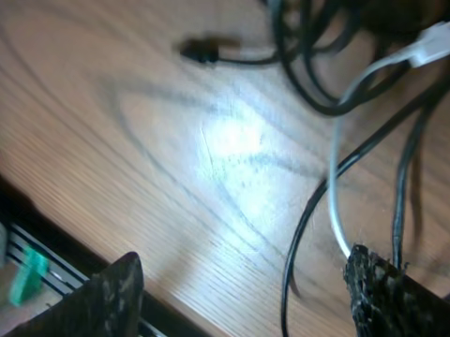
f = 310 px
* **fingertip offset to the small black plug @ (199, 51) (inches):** 1 left; 2 up; 5 forward
